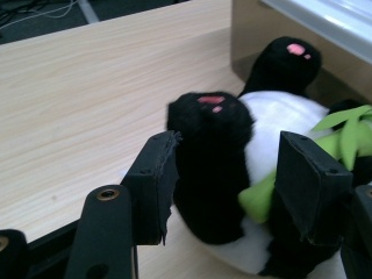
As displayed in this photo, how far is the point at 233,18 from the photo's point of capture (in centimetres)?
30.0

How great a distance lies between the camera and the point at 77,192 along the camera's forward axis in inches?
9.50

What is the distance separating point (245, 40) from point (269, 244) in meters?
0.238

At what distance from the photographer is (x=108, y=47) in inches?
15.49

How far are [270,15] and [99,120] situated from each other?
215 mm

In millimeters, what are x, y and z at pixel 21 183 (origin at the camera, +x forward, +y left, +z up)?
(248, 153, -42)

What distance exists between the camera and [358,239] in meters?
0.063

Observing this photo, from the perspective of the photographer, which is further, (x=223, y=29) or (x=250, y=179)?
(x=223, y=29)

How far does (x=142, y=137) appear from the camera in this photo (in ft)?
0.920

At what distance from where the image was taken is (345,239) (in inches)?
2.68

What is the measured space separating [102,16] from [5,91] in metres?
1.671

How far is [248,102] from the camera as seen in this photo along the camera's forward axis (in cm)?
16.8

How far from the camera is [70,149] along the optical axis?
27.3cm

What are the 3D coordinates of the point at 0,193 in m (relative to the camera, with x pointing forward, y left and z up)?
(0.243, 0.168, -0.049)

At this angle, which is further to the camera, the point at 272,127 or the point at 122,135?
the point at 122,135

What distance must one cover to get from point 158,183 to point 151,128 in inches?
8.49
